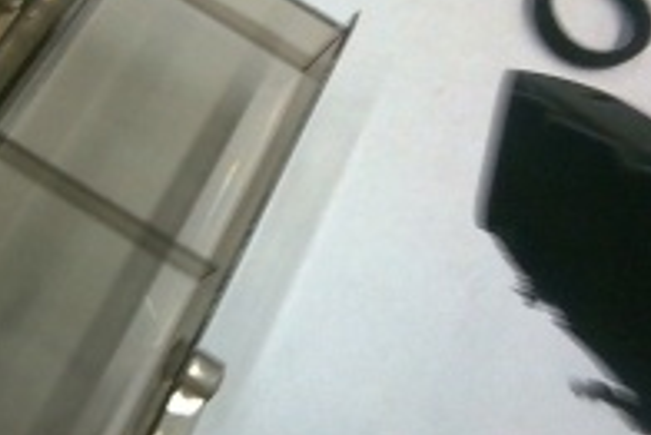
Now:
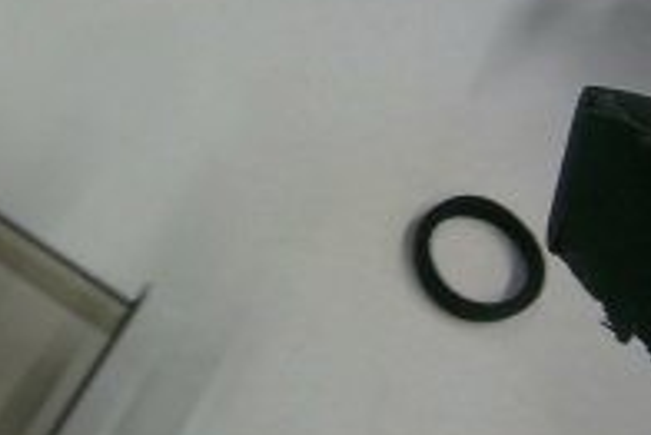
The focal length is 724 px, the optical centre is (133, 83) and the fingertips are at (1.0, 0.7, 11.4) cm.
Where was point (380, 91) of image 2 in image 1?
out of view
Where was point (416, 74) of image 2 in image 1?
out of view
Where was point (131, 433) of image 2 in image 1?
[305, 161]
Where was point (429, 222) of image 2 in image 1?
out of view
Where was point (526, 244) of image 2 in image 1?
[634, 3]
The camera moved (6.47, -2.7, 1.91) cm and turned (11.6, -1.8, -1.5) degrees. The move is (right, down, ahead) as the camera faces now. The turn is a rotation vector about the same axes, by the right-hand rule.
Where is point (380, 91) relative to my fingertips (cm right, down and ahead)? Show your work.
Match in image 1: out of view, so can't triangulate
Estimated depth ≈ 29.4 cm
Right of the camera = (x - centre x) × depth / focal length = (380 - 133) × 29.4 / 724 = 10.0 cm
Down from the camera = (y - centre y) × depth / focal length = (91 - 83) × 29.4 / 724 = 0.3 cm
From the fingertips = (right, down, depth) - fingertips = (10.0, 0.3, 29.4) - (1.0, 0.7, 11.4) = (9.0, -0.4, 18.0) cm
Would closing now pinch that exact spot? no
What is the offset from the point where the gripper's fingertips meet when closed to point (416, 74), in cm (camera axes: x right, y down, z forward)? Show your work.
Match in image 1: out of view, so can't triangulate
Estimated depth ≈ 30.1 cm
Right of the camera = (x - centre x) × depth / focal length = (416 - 133) × 30.1 / 724 = 11.8 cm
Down from the camera = (y - centre y) × depth / focal length = (74 - 83) × 30.1 / 724 = -0.4 cm
From the fingertips = (right, down, depth) - fingertips = (11.8, -0.4, 30.1) - (1.0, 0.7, 11.4) = (10.8, -1.1, 18.7) cm
Would closing now pinch that exact spot? no
